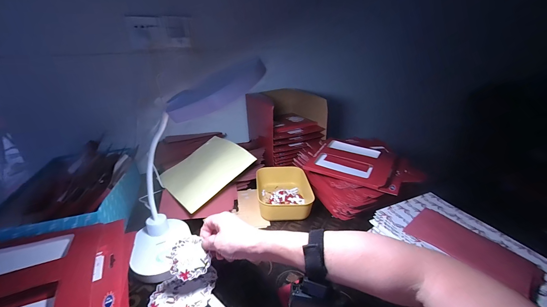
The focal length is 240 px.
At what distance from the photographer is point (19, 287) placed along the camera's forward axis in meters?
0.344

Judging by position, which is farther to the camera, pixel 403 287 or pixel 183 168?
pixel 183 168

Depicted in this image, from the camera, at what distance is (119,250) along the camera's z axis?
412mm

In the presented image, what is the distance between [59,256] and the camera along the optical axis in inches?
15.31

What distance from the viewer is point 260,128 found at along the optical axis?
0.889 meters

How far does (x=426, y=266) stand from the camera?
259 millimetres

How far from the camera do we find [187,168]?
2.200 ft

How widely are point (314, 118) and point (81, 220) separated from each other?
70.8cm

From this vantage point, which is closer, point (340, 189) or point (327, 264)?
point (327, 264)

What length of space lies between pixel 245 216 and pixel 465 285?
0.450m

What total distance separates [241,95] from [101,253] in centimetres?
75.6

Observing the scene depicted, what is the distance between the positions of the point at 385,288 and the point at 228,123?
2.906 feet

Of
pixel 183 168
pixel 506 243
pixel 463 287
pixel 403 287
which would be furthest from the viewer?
pixel 183 168

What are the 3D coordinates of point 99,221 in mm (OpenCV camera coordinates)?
(-332, 130, 456)

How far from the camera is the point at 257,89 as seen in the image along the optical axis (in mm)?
986

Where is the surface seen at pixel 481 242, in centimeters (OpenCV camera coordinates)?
(40.2, 17.3, 46.3)

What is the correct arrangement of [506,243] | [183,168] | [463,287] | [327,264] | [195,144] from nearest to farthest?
[463,287]
[327,264]
[506,243]
[183,168]
[195,144]

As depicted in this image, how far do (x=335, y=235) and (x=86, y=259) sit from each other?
15.03 inches

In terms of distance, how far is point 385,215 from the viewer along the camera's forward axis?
1.758 ft

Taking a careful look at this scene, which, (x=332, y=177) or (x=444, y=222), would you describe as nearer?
(x=444, y=222)

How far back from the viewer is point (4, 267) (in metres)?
0.364

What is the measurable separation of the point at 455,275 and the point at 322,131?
2.094 ft

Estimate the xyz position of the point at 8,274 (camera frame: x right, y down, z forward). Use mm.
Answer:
(-398, 182, 360)
